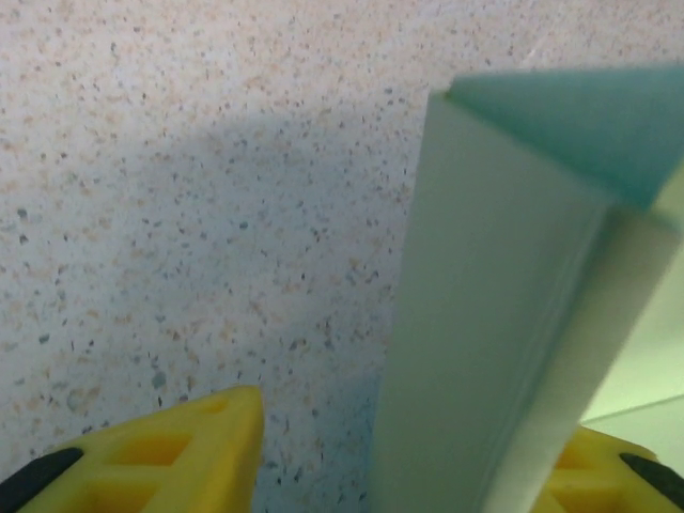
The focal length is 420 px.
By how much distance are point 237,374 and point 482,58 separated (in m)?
0.222

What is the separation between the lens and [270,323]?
14.3 centimetres

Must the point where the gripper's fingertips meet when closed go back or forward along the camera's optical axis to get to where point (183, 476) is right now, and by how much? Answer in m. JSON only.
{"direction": "back", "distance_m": 0.036}

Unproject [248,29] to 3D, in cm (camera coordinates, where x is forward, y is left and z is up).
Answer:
(22.7, 5.1, 12.4)

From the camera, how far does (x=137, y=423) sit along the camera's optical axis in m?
0.071

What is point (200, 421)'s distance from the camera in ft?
0.237

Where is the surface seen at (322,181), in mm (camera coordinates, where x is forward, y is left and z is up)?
(178, 8, 32)

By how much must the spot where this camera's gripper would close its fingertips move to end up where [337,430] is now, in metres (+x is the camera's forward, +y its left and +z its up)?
(0.035, 0.003, -0.019)

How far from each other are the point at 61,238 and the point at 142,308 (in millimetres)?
42

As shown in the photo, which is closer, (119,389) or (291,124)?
(119,389)

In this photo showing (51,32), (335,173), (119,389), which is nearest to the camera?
(119,389)

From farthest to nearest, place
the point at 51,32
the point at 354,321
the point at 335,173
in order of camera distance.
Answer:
the point at 51,32, the point at 335,173, the point at 354,321

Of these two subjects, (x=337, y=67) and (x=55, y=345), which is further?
(x=337, y=67)

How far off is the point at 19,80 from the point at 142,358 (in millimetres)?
148

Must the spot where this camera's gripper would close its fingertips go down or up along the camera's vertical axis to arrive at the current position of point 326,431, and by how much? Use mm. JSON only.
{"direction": "down", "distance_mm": 20}

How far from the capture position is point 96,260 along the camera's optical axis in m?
0.146

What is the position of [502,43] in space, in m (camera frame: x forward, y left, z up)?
(0.254, -0.099, 0.131)

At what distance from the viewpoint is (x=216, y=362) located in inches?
5.25

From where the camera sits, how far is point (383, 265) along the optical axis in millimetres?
161

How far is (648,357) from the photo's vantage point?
134 millimetres

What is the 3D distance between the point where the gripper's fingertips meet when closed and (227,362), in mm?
56

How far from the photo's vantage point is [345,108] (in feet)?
0.669

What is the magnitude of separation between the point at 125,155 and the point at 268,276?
0.269 ft

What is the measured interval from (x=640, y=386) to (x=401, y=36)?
0.696ft

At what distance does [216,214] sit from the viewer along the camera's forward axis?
0.162 m

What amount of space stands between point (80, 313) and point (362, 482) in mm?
104

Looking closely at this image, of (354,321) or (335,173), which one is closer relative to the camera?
(354,321)
